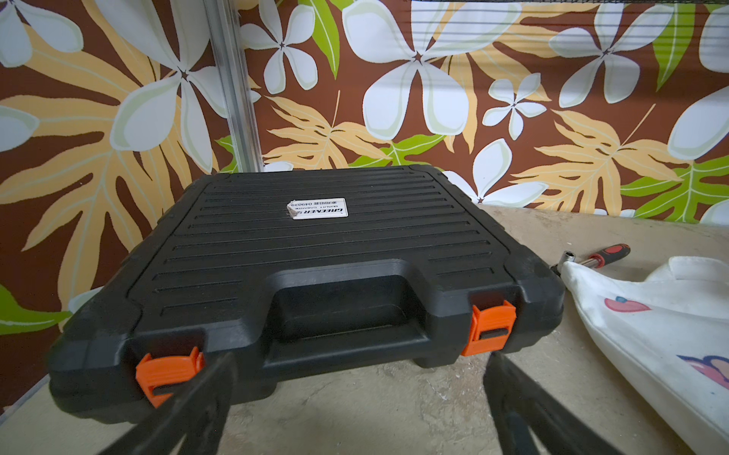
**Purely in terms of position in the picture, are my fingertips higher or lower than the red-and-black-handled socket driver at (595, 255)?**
lower

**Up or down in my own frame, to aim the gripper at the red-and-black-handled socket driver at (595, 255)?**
down

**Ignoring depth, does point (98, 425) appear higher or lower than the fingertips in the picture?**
lower

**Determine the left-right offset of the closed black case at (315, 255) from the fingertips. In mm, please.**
left by 39mm

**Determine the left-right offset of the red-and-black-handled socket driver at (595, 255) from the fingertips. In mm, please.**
right by 304mm

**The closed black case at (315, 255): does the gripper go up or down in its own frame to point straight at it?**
down

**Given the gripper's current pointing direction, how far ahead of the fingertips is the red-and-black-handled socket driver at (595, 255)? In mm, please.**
215mm

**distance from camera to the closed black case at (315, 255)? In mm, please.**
217mm

